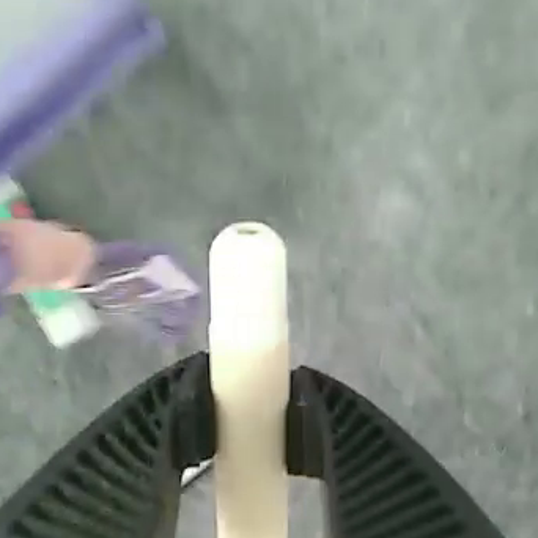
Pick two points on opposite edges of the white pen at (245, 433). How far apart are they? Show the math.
Real size ≈ 1.3 cm
Endpoints: (217, 434), (286, 432)
Size in pixels = √((286 − 217)² + (434 − 432)²) = 69 px
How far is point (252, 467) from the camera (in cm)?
13.0
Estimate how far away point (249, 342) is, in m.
0.122
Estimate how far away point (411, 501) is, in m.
0.097
